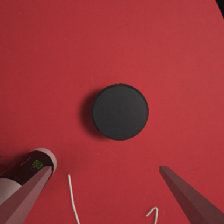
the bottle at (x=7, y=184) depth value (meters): 0.18
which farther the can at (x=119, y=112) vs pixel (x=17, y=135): pixel (x=17, y=135)
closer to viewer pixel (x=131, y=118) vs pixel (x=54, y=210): pixel (x=131, y=118)
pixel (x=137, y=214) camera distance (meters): 0.31
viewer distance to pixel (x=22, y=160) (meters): 0.23
